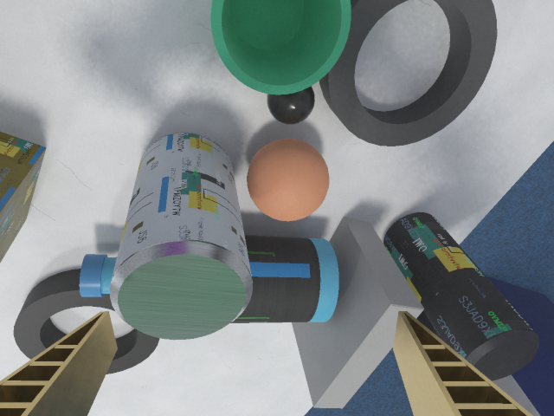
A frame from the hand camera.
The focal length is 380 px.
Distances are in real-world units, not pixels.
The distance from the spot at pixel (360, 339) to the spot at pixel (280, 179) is 0.130 m.
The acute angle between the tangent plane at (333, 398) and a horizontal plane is 0 degrees.
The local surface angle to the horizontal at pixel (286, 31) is 0 degrees.
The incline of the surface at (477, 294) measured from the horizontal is 90 degrees.
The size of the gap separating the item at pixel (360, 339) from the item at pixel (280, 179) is 0.053 m.
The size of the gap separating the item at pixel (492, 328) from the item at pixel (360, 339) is 0.019 m.
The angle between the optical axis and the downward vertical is 37 degrees.
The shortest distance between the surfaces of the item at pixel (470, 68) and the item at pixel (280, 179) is 0.024 m.
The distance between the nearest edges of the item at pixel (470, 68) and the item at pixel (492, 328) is 0.083 m.
